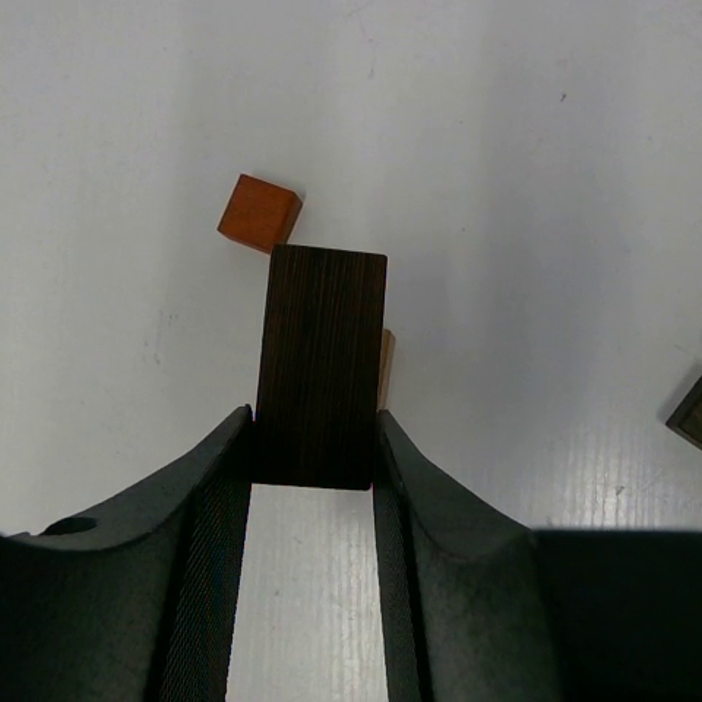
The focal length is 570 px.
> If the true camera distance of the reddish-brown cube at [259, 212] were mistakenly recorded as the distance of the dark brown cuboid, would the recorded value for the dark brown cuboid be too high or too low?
too high
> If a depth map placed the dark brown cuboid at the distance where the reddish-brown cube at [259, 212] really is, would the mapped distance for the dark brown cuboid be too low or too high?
too high
